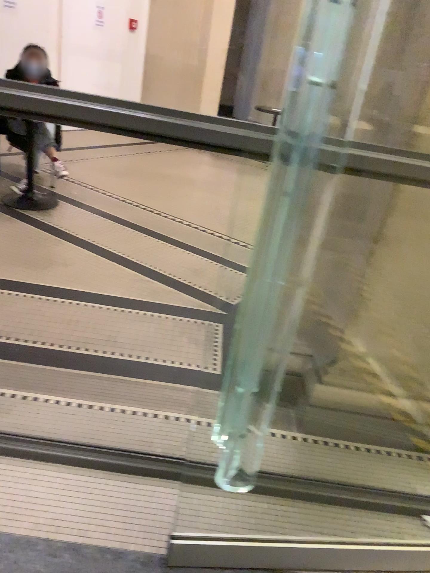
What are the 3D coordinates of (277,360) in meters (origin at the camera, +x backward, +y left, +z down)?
(-1.05, -0.14, 0.18)

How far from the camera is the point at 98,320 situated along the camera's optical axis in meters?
1.40

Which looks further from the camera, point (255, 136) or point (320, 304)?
point (320, 304)

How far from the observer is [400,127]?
1.64m

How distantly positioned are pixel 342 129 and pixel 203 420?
1.21 m

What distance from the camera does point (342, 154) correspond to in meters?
1.11

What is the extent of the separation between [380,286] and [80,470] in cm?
124

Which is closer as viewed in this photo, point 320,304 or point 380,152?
point 380,152

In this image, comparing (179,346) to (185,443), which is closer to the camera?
(179,346)

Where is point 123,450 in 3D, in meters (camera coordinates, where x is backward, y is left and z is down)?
(-1.64, 0.31, 0.59)

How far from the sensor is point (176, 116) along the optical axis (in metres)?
1.16

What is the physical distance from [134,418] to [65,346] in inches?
21.4

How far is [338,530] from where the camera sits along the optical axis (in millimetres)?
1511

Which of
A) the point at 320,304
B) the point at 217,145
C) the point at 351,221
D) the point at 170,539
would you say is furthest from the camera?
the point at 320,304

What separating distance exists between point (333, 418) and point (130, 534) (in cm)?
92

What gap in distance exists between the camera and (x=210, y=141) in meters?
1.15

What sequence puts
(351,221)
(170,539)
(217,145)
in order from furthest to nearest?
(351,221), (170,539), (217,145)

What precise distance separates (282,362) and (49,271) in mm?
711

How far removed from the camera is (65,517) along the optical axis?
55.6 inches

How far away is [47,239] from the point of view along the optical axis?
1.33m

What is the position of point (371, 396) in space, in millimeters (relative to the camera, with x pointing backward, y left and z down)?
(-1909, -634, 466)

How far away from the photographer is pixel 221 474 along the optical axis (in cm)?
131

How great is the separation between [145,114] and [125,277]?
1.50ft
